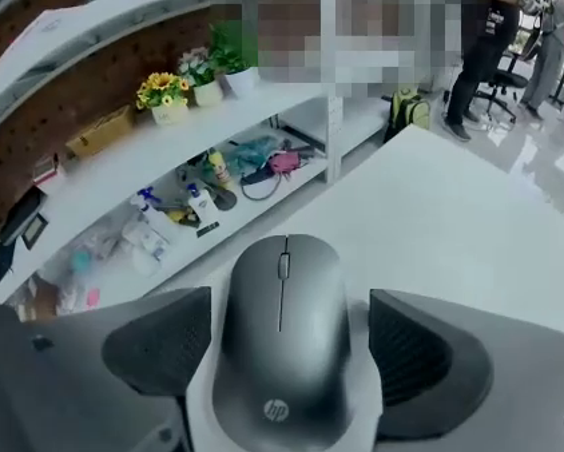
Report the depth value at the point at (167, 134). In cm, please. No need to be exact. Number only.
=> 61
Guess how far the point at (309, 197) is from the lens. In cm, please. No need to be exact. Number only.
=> 109
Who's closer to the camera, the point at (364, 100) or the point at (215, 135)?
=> point at (215, 135)
